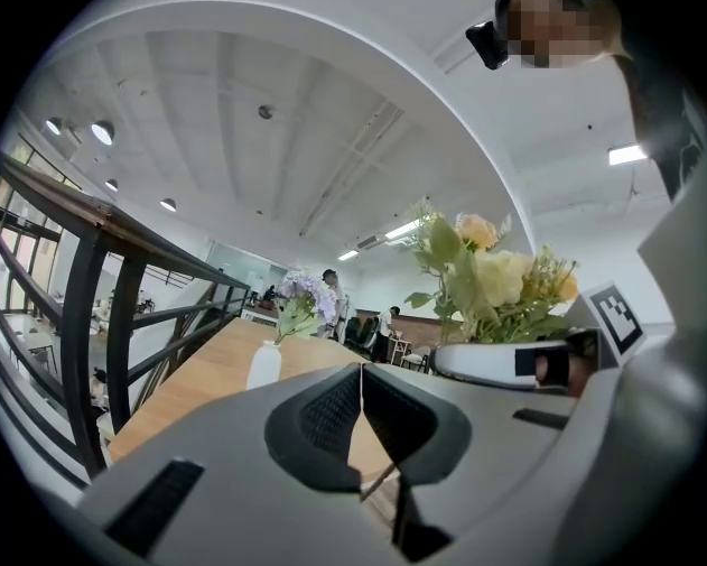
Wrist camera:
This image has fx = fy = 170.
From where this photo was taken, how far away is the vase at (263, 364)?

11.8 inches.

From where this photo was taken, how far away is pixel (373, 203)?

136.4 inches.

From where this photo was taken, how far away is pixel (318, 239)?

233.0 inches.

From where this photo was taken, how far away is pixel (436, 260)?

6.2 inches.

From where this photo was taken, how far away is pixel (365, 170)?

104.7 inches.

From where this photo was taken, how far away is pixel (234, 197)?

172.5 inches.

